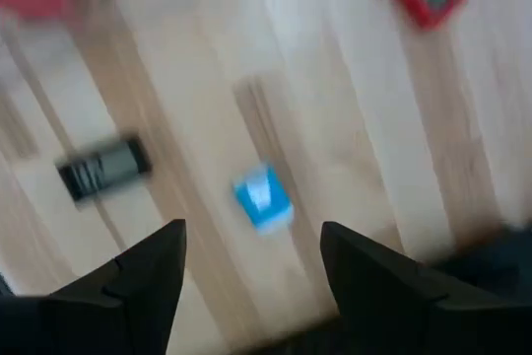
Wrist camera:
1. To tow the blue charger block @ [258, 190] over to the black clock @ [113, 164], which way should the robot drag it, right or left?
left
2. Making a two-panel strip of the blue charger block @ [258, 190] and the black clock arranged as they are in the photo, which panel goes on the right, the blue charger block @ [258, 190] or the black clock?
the blue charger block
